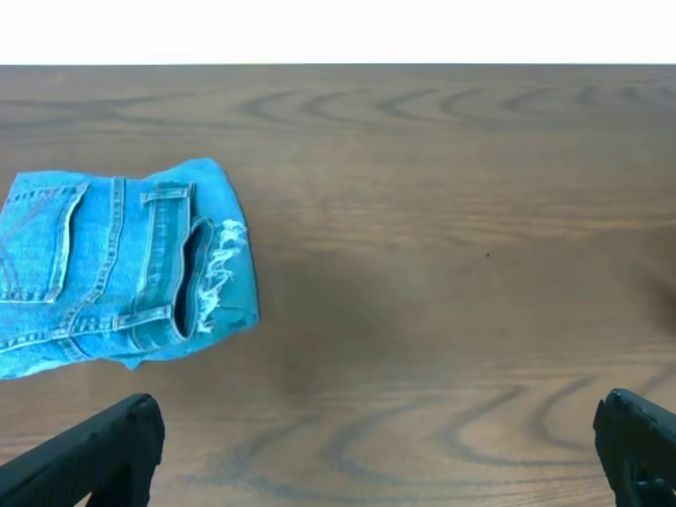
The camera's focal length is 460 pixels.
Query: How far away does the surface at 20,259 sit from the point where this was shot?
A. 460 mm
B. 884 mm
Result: A
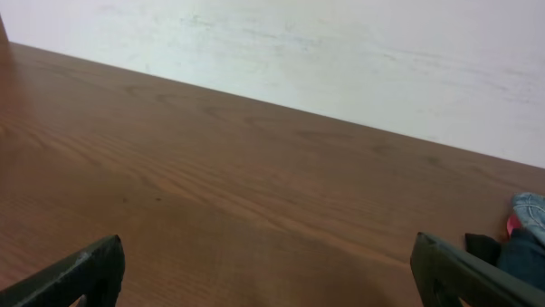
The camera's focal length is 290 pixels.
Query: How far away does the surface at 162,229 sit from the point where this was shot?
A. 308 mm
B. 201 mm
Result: A
